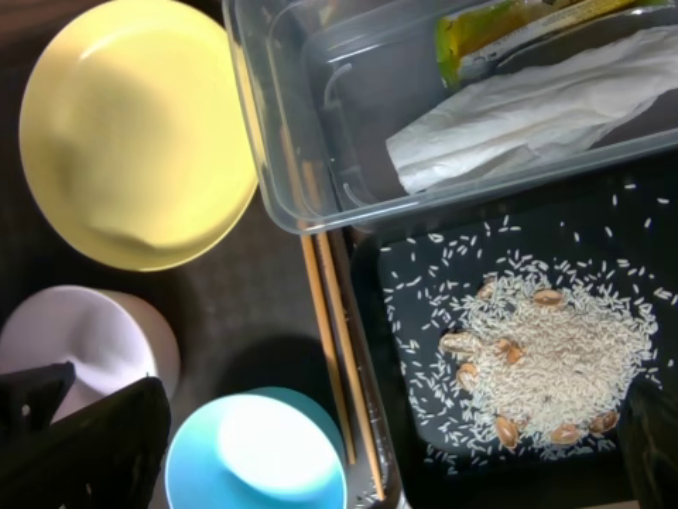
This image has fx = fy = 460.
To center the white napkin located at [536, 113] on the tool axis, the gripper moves 3.3 inches to the right and 1.3 inches up.
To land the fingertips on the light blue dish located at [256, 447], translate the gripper 3.8 inches to the left, 7.7 inches down and 6.7 inches forward.
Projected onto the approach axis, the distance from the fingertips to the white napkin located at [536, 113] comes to 8.1 inches.
